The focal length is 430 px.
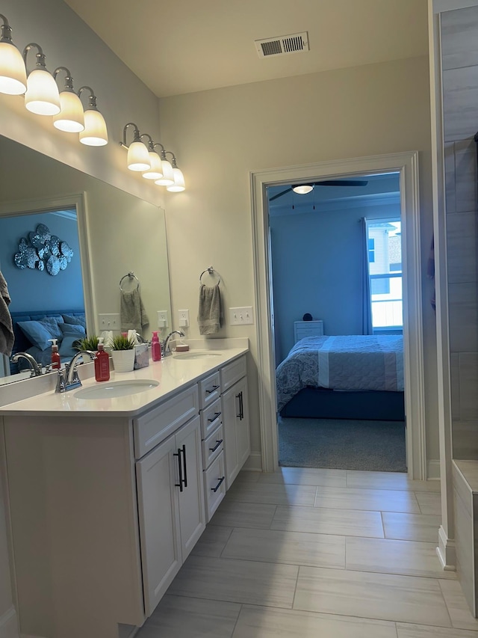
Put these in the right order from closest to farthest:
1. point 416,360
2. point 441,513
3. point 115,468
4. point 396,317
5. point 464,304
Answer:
point 115,468 < point 464,304 < point 441,513 < point 416,360 < point 396,317

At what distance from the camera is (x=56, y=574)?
151 cm

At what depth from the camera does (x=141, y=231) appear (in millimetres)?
2754

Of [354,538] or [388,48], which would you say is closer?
[354,538]

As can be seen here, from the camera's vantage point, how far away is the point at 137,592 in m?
1.43

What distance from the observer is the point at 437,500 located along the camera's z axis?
248cm

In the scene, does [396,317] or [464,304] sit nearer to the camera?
[464,304]

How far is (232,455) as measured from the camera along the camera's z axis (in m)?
2.54

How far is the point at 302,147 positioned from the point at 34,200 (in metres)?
1.78

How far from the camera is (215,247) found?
9.93 feet

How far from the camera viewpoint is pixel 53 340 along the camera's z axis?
190cm

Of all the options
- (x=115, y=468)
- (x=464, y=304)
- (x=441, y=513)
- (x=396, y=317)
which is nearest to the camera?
(x=115, y=468)

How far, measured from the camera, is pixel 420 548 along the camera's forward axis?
203cm

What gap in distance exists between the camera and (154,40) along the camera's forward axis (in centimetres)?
237

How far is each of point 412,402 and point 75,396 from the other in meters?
2.07

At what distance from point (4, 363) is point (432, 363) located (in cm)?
239

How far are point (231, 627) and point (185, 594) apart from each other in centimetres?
27

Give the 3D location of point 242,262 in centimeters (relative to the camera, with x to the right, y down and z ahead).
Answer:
(2, -40, 298)

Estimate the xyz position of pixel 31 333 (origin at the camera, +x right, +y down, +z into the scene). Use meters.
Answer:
(-0.86, 0.06, 1.78)

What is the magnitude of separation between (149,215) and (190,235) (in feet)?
1.09

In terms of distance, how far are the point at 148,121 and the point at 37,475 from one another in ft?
7.67

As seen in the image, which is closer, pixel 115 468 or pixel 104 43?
pixel 115 468

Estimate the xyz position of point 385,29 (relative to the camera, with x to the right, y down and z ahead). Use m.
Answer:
(0.81, -1.61, 2.37)
